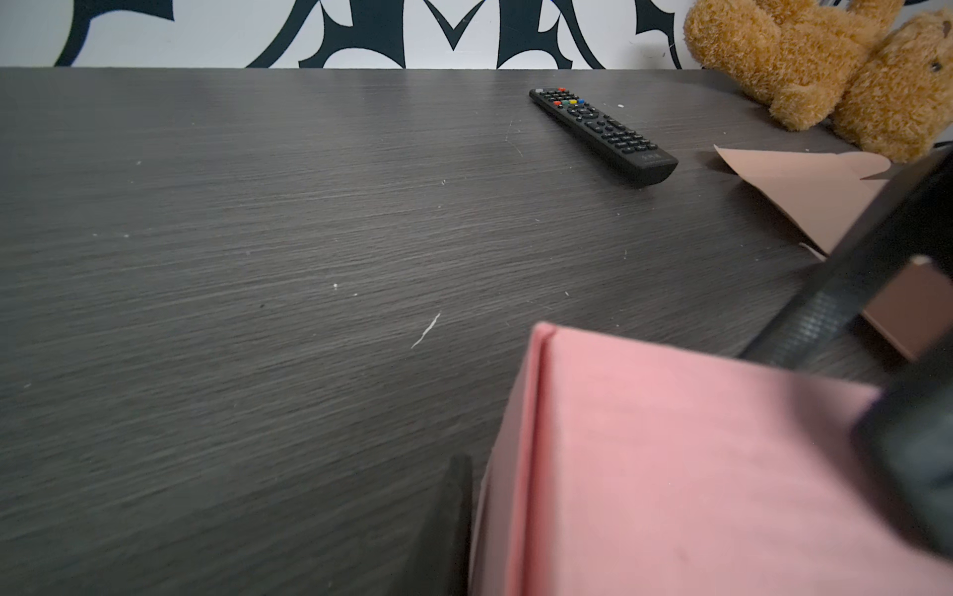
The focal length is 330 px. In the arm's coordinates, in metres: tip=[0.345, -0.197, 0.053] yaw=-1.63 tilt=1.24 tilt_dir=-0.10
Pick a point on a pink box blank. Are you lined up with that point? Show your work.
Pink box blank: pixel (673, 477)
Spot straight below the gripper: (485, 476)
Offset right in the picture ≈ 0.027 m
Offset up in the picture ≈ -0.011 m
Picture right, in the arm's axes = (cos(yaw), sin(yaw)) = (cos(-1.63), sin(-1.63)) = (-0.059, -0.998)
Picture up, in the arm's axes = (-sin(yaw), cos(yaw)) = (0.998, -0.059)
Move = offset right × picture right + offset up × picture up = 0.027 × (-0.059, -0.998) + (-0.011) × (0.998, -0.059) = (-0.013, -0.026) m
Target = tip + move = (0.345, -0.197) + (-0.013, -0.026) = (0.332, -0.223) m
Distance to move = √((-0.013)² + (-0.026)²) = 0.029 m
Lined up (within 0.02 m)? 0.029 ≥ 0.02, so no
